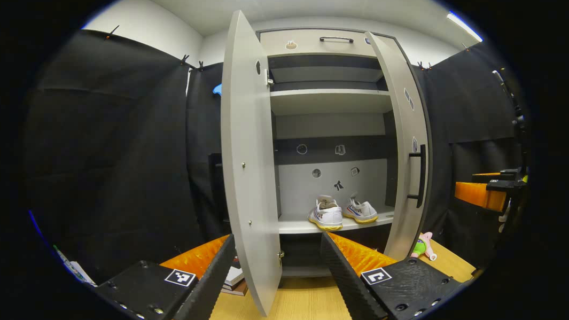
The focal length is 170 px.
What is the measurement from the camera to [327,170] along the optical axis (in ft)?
2.26

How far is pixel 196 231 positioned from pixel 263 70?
1.02 metres

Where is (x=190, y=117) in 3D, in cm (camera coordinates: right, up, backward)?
(-57.7, 29.7, -91.0)

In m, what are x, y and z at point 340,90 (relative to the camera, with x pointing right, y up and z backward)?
(0.162, 0.229, -0.440)

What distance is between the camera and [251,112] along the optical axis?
0.906ft

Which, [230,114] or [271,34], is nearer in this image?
[230,114]

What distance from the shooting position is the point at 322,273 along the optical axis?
1.657 ft

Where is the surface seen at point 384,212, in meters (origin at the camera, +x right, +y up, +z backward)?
(0.366, -0.216, -0.522)

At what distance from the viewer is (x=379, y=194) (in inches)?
26.35

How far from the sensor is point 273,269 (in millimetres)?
356

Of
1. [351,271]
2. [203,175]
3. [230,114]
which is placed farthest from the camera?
[203,175]

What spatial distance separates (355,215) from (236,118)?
0.46 metres

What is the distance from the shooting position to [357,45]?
1.298 ft

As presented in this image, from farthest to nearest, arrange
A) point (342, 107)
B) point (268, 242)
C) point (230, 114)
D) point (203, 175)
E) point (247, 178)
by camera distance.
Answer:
1. point (203, 175)
2. point (342, 107)
3. point (268, 242)
4. point (247, 178)
5. point (230, 114)

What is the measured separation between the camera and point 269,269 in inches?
12.30

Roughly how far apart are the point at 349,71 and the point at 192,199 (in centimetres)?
111.3

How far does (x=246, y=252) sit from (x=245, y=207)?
7.7 centimetres

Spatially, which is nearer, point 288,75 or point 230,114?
point 230,114

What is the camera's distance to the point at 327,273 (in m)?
0.50

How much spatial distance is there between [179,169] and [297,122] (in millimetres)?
698

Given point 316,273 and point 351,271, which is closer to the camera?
point 351,271

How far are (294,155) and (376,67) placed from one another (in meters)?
0.52

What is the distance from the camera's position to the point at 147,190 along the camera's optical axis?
24.79 inches
